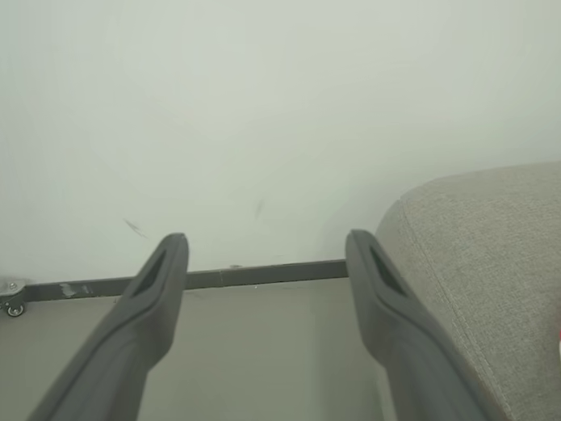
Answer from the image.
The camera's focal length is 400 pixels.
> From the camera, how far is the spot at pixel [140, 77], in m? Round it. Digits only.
0.66
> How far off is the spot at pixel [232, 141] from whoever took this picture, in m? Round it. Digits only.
0.73
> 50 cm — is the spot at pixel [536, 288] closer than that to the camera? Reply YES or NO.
YES
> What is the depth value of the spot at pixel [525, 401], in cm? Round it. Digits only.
25
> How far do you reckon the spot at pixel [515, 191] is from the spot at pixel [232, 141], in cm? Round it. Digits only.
46
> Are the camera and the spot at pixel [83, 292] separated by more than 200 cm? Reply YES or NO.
NO
